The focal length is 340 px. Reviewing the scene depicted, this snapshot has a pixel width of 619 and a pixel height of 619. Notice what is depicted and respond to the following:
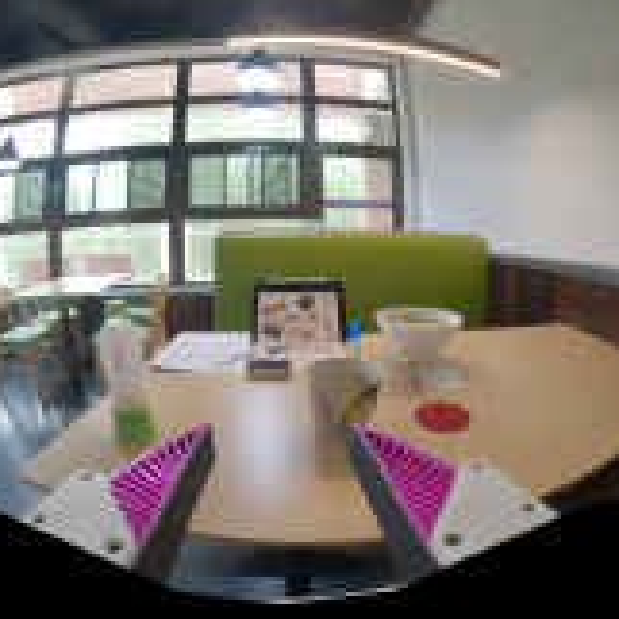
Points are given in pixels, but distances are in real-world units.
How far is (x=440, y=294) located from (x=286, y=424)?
122.8 cm

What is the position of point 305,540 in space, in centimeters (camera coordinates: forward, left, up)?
(26.1, -0.1, -21.7)

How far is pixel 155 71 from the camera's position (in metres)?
2.713

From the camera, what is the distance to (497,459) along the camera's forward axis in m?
0.368

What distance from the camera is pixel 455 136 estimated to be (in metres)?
2.368

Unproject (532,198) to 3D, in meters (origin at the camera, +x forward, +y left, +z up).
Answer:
(1.519, -1.284, 0.614)

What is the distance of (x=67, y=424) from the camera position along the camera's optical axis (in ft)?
5.208

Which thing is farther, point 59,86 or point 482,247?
point 59,86

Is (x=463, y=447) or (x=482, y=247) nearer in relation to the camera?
(x=463, y=447)

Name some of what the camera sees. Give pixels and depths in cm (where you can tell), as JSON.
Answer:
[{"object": "light wooden table", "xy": [278, 455], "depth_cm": 40.3}, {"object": "green sofa", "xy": [355, 267], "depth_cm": 142.3}, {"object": "white bowl-like vessel", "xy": [420, 336], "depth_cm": 67.1}, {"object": "red coaster", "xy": [444, 417], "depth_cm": 48.6}, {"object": "small pale cup", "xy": [336, 386]}]

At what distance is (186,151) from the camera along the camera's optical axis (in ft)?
9.982

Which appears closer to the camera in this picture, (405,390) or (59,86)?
(405,390)

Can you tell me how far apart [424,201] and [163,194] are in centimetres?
271.5

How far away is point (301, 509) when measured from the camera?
30.5cm

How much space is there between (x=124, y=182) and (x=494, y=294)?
3381 millimetres

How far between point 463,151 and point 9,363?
4458mm

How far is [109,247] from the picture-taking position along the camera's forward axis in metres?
3.010

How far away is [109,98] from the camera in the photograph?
2621 millimetres
